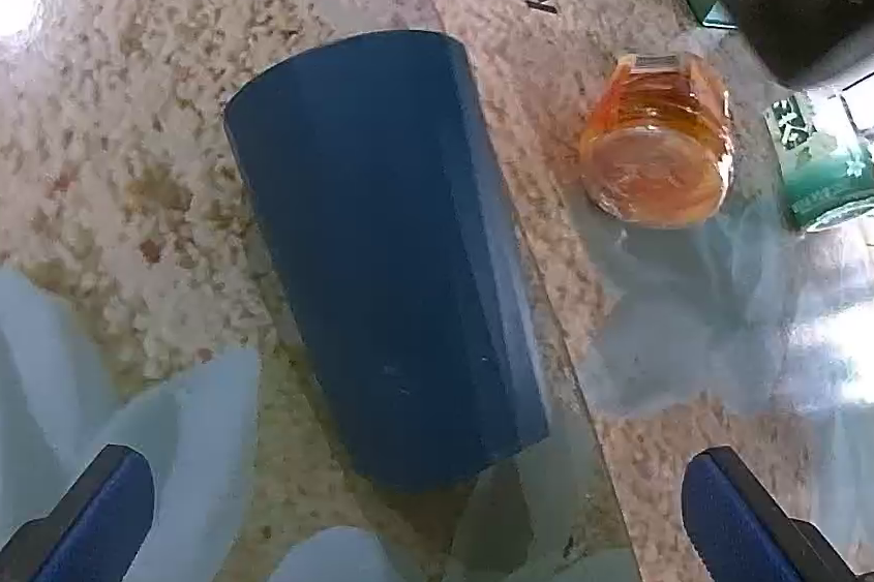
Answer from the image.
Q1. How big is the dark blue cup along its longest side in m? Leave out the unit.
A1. 0.115

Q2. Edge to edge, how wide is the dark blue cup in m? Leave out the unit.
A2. 0.064

